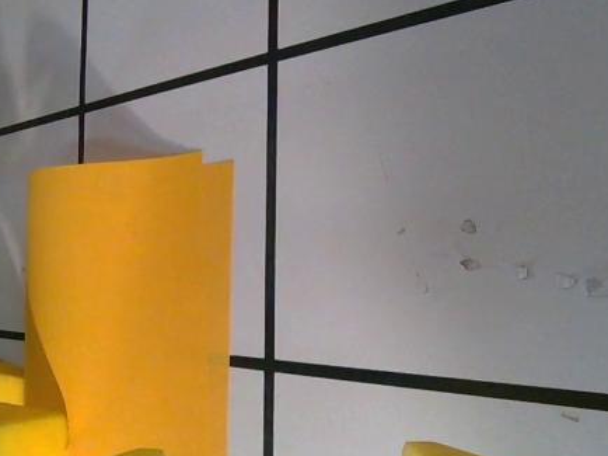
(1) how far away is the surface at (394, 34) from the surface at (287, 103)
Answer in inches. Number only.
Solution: 1.5
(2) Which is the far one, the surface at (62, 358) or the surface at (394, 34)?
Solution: surface at (62, 358)
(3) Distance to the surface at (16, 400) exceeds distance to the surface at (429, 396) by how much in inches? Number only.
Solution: 2.9
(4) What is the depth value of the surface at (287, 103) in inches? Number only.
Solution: 7.1
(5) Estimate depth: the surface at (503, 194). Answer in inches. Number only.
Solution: 5.6
